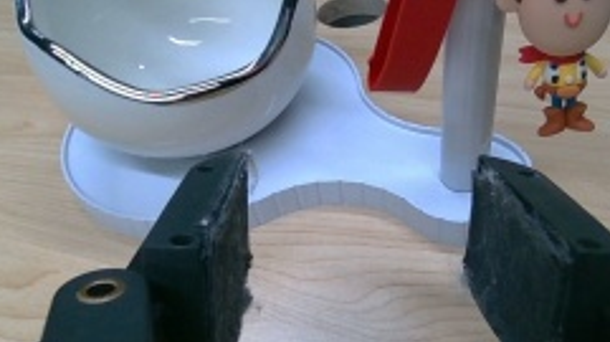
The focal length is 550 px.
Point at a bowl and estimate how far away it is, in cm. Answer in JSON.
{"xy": [165, 8], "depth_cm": 30.0}
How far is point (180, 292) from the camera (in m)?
0.07
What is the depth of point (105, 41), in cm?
28.0
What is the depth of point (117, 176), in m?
0.28
